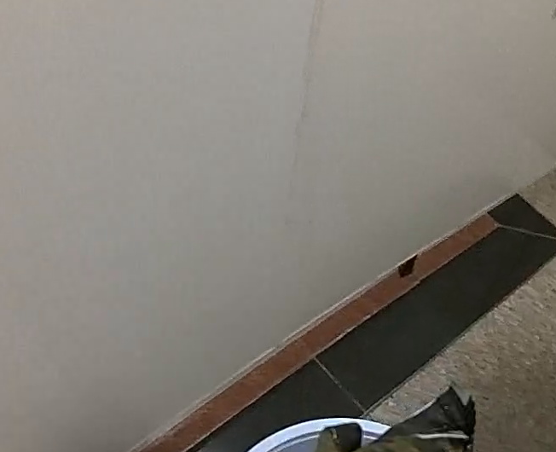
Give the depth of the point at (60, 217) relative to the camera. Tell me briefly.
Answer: I'd say 30.9 cm.
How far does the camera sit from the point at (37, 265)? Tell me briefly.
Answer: Estimated at 31.9 cm.
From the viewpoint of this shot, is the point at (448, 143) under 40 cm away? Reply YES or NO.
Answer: NO
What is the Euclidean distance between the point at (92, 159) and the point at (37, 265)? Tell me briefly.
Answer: Roughly 8.0 cm.
